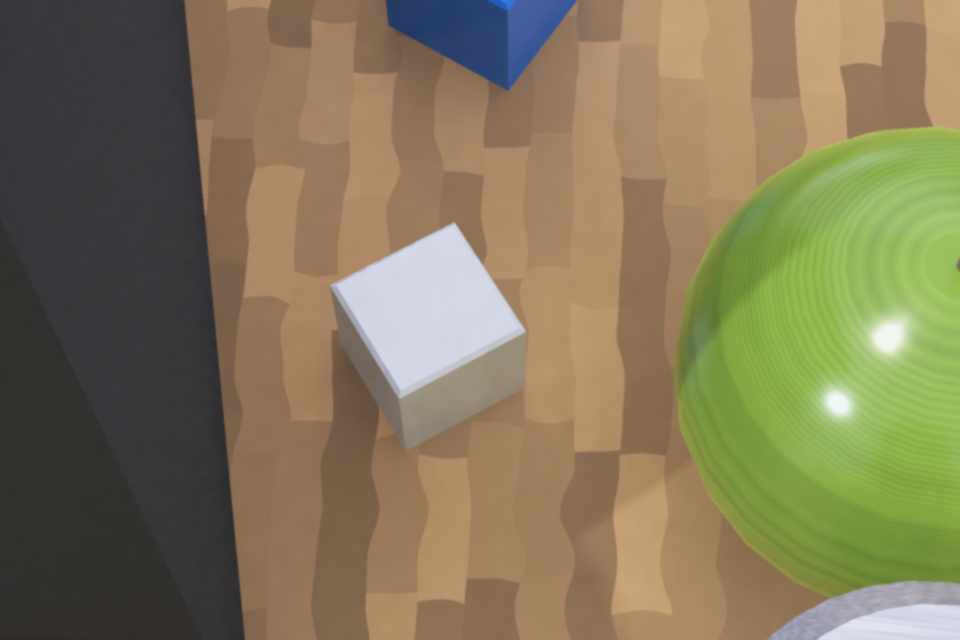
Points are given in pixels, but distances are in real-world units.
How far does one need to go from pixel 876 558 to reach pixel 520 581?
0.075 meters

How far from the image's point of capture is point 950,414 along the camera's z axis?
11.53 inches

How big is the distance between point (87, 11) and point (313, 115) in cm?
14.9

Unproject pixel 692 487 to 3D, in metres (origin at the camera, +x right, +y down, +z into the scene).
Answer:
(0.039, 0.031, 0.364)

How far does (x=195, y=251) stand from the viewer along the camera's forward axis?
1.180 feet

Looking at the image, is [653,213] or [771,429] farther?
[653,213]

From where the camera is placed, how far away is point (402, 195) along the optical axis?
392mm

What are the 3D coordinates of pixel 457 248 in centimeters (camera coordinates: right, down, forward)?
(-0.4, -1.3, 35.7)

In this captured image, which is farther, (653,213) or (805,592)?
(653,213)

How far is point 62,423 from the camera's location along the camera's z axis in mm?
214

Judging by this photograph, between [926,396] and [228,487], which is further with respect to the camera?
[228,487]

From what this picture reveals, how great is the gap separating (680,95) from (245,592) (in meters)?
0.134

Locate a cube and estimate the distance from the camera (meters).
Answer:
(430, 335), 0.350 meters

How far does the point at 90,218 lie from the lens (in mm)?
230

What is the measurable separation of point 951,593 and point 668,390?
0.157 metres

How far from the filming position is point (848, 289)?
0.299 metres

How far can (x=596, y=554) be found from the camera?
358mm

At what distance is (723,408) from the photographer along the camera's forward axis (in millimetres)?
312
